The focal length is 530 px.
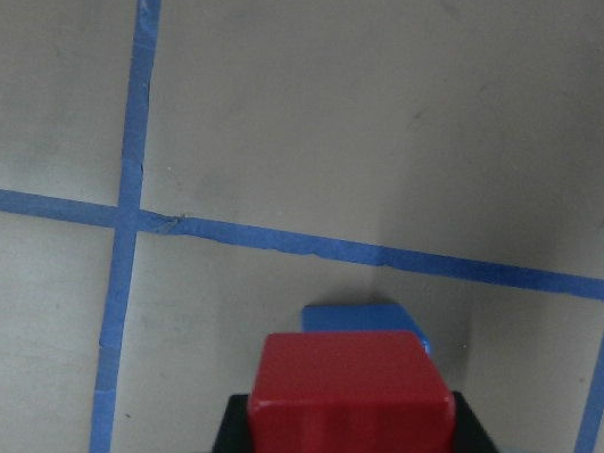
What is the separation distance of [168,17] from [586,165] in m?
0.200

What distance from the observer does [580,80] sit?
23.8 centimetres

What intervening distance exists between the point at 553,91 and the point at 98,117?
204mm

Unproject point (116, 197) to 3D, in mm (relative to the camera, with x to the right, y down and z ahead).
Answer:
(-84, -13, 241)

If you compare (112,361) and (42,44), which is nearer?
(42,44)

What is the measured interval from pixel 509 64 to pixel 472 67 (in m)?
0.016

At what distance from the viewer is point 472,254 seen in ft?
0.814

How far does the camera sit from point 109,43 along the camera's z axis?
0.232 m

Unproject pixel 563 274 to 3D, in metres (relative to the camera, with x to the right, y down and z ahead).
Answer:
(0.124, 0.023, 0.250)

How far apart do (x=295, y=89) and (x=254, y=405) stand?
15.1cm

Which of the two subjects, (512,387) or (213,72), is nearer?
(213,72)

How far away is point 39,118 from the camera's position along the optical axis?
235 millimetres

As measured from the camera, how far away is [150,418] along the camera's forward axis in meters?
0.255

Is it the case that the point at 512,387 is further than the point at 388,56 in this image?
Yes

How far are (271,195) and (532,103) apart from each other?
0.126 meters

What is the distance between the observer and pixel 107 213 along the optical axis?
0.792ft

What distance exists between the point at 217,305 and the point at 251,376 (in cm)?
3.8

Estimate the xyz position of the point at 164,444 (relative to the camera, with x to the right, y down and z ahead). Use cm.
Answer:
(-6.7, 10.6, 25.7)

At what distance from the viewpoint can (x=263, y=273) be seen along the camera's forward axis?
0.810 ft

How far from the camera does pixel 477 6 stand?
0.764 feet

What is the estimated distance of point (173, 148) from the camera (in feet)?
0.782
